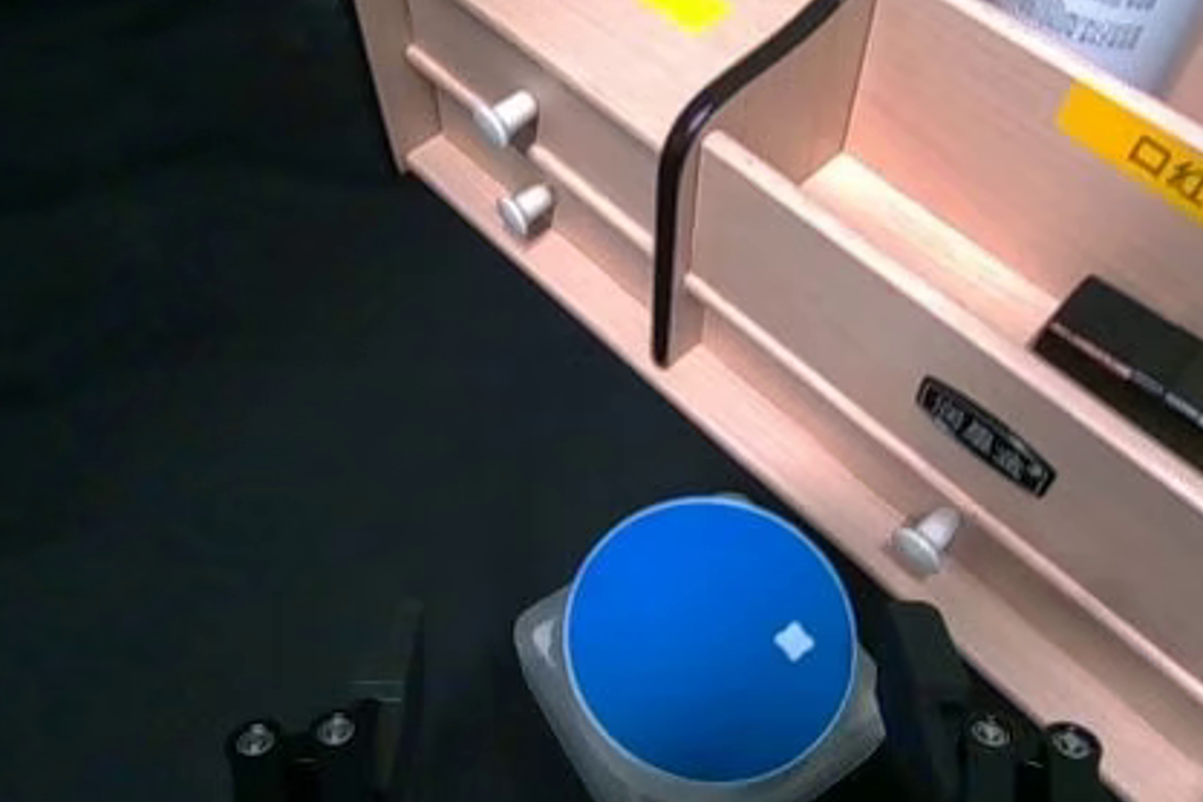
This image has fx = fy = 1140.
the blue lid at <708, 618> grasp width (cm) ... 5.3
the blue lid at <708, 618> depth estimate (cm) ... 21.1
